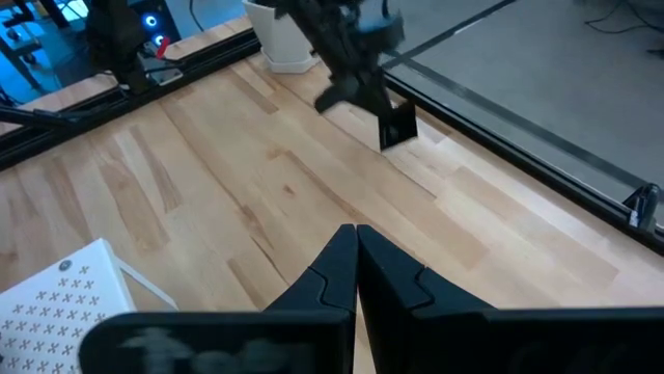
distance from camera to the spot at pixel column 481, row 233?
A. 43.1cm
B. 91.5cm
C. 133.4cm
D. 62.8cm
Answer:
A.
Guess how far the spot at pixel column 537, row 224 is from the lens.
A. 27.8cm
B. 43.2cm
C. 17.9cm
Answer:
B.
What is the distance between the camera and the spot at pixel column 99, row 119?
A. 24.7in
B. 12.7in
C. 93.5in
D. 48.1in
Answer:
A.
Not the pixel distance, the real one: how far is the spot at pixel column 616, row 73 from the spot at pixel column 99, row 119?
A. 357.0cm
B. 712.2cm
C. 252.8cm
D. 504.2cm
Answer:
C.
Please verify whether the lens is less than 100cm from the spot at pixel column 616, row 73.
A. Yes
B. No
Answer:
B.
